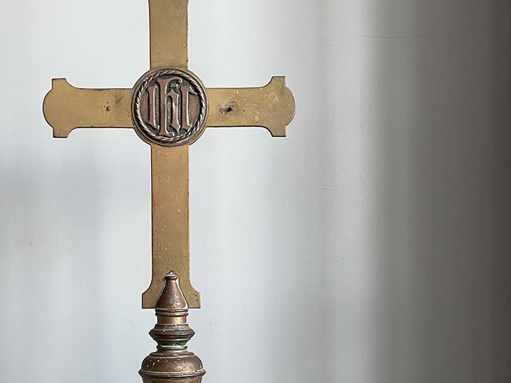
As the crow flies, the cross horizontal arm at [85, 107] to the brass altar cross at [169, 119] is 3 inches.
The camera is separated from the round medallion at [169, 107] by 36 inches.
